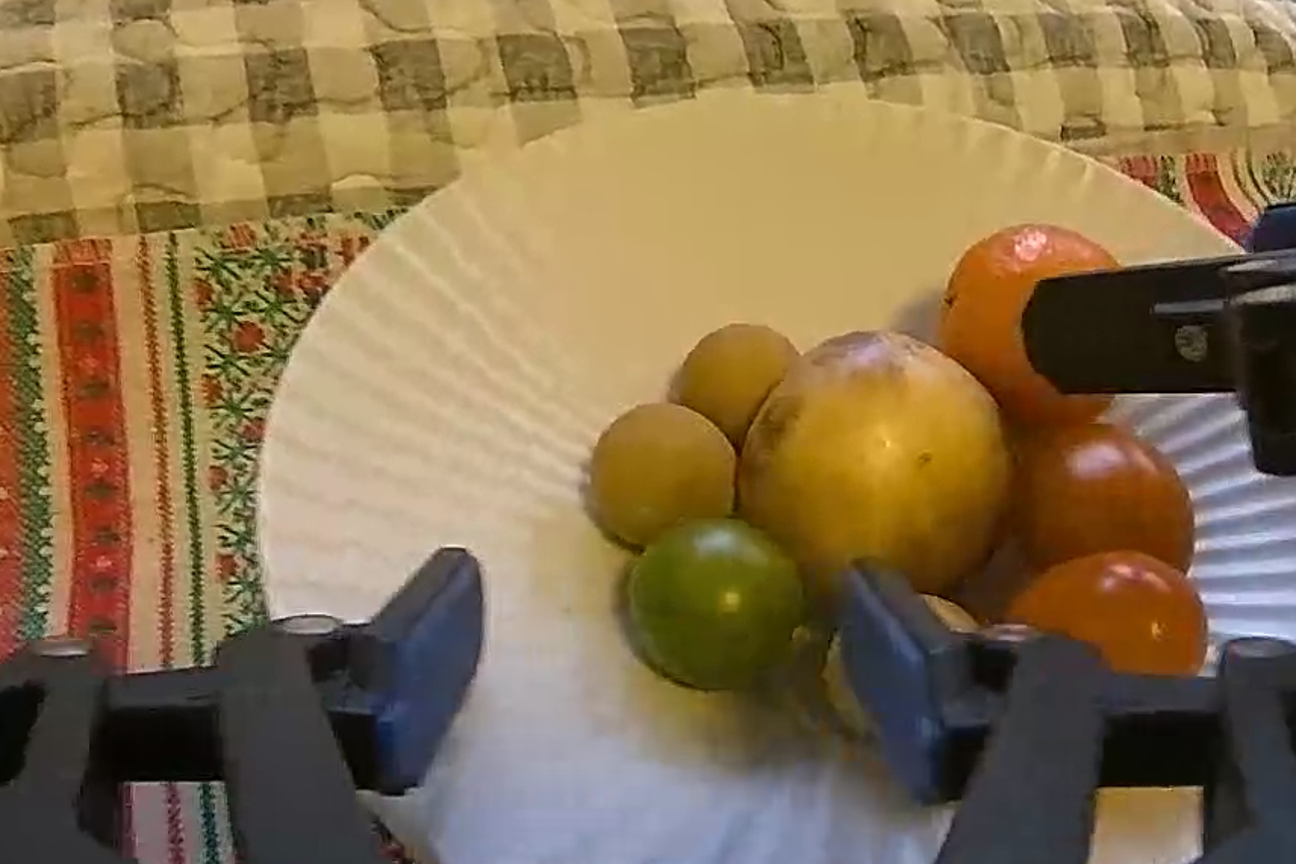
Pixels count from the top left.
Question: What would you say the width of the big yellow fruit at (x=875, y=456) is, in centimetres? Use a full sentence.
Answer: A grasp on the big yellow fruit at (x=875, y=456) requires a jaw opening of about 4.5 cm.

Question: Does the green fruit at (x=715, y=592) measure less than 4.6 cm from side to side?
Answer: Yes

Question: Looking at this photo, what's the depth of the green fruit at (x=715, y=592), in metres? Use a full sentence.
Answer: The green fruit at (x=715, y=592) is at a depth of 0.178 m.

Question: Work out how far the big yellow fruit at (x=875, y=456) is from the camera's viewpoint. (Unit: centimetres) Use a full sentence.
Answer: Along the camera's viewing axis, the big yellow fruit at (x=875, y=456) is 18.4 cm out.

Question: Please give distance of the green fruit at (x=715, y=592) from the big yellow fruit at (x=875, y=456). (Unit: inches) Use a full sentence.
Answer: In the real scene, the green fruit at (x=715, y=592) and the big yellow fruit at (x=875, y=456) are separated by 1.4 in, point to point.

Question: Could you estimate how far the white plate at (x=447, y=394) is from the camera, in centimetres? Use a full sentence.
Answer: The distance from the camera to the white plate at (x=447, y=394) is 21.0 cm.

